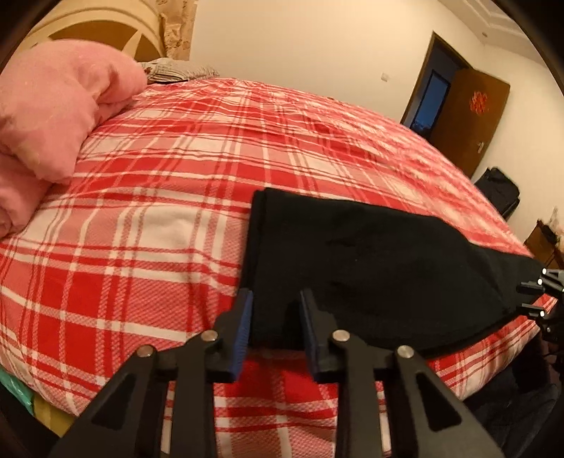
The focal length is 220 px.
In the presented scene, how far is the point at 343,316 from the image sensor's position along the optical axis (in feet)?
0.41

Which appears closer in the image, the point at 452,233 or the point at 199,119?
the point at 452,233

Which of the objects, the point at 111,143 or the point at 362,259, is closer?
the point at 362,259

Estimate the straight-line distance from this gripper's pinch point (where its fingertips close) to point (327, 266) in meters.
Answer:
0.04

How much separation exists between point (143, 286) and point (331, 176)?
0.25m

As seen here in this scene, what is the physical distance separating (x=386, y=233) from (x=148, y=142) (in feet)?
1.00

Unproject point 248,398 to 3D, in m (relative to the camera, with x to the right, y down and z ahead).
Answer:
(-0.016, 0.093, 0.102)

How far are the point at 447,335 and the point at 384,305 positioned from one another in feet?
0.24

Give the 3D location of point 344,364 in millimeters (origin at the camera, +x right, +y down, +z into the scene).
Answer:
(24, 43, 63)

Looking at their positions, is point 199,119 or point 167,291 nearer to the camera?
point 167,291

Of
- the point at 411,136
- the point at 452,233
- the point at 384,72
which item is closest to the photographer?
the point at 452,233

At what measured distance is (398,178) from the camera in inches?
13.95

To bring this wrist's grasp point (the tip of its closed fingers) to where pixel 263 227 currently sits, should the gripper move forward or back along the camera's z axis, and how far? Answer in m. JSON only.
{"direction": "forward", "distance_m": 0.025}

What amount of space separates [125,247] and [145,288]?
0.125 feet

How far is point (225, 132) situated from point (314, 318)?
30.1 cm

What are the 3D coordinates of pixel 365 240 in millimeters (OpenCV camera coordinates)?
(72, 0, 163)

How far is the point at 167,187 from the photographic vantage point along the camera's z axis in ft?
0.58

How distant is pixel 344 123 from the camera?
562mm

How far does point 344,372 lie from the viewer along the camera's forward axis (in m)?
0.06

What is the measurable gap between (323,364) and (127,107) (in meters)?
0.59

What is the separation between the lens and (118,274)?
12.2 centimetres

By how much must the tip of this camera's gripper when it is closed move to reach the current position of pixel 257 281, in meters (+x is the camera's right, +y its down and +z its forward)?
(-0.011, -0.010, 0.000)

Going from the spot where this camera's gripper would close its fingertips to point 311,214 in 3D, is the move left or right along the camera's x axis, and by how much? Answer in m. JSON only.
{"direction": "right", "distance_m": 0.028}

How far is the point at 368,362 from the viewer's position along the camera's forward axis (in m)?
0.06

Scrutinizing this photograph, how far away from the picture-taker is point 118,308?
11.0 cm

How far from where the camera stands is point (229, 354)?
0.226ft

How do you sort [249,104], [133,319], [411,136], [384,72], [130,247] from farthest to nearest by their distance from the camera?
[384,72]
[411,136]
[249,104]
[130,247]
[133,319]
